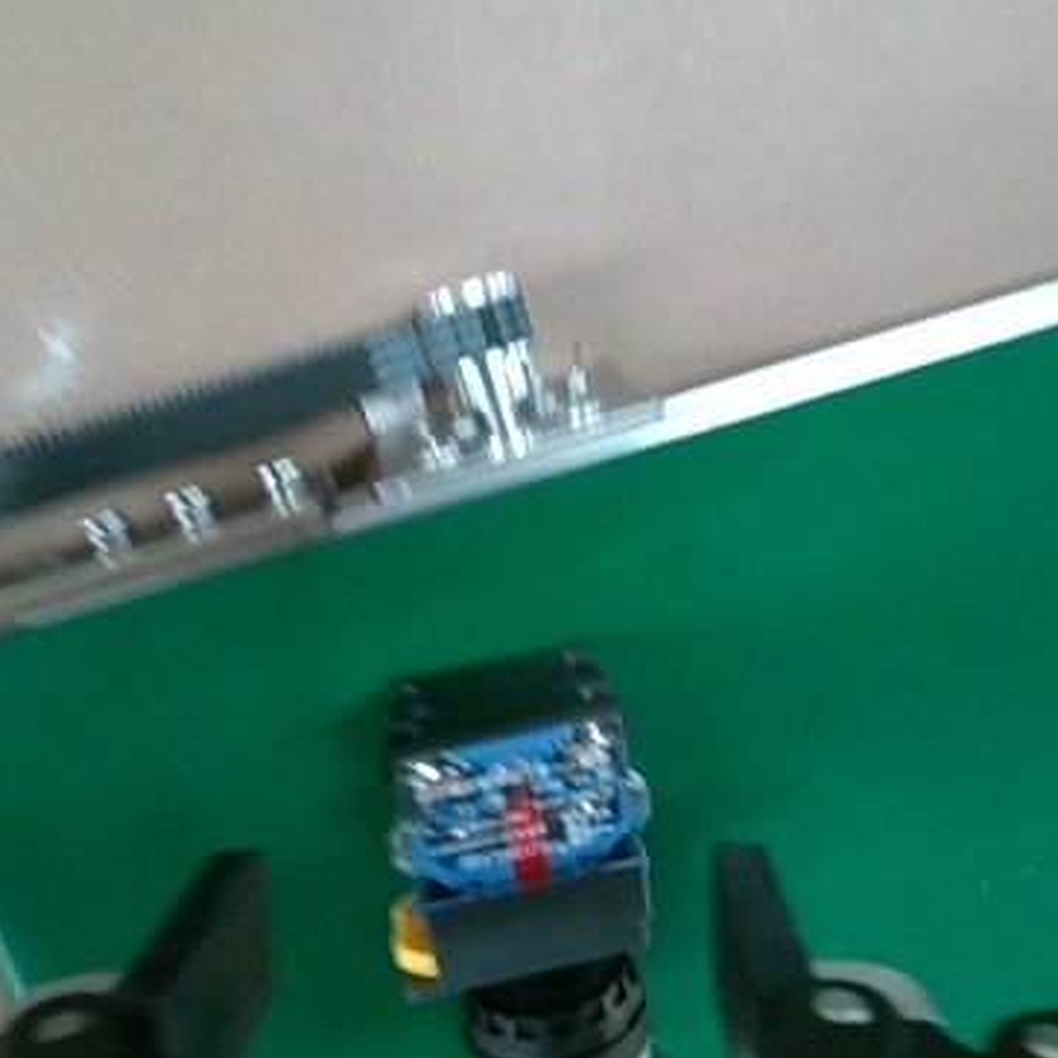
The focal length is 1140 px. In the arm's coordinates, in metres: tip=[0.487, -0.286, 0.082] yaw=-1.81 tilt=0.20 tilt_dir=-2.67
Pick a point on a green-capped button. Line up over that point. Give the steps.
Green-capped button: at (515, 846)
Where the gripper would land: (490, 899)
Offset right in the picture ≈ 0.003 m
Offset up in the picture ≈ 0.007 m
Picture right, in the arm's axes = (cos(yaw), sin(yaw)) = (cos(-1.81), sin(-1.81)) = (-0.237, -0.972)
Picture up, in the arm's axes = (-sin(yaw), cos(yaw)) = (0.972, -0.237)
Move = offset right × picture right + offset up × picture up = 0.003 × (-0.237, -0.972) + 0.007 × (0.972, -0.237) = (0.006, -0.005) m
New position = tip + move = (0.487, -0.286) + (0.006, -0.005) = (0.493, -0.291) m
Length of the move = √(0.006² + (-0.005)²) = 0.008 m
Lined up already (within 0.02 m)? 0.008 < 0.02, so yes
